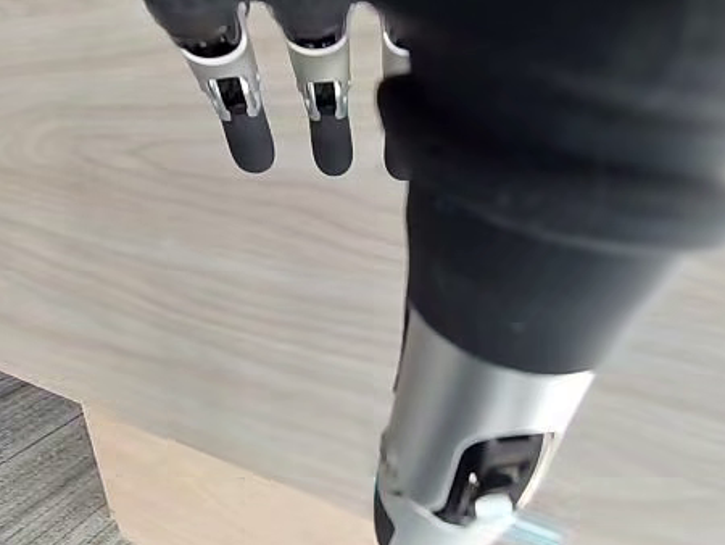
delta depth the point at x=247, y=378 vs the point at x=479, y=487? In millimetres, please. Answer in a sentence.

From the viewpoint, the point at x=247, y=378 is farther than the point at x=479, y=487 by approximately 287 mm.

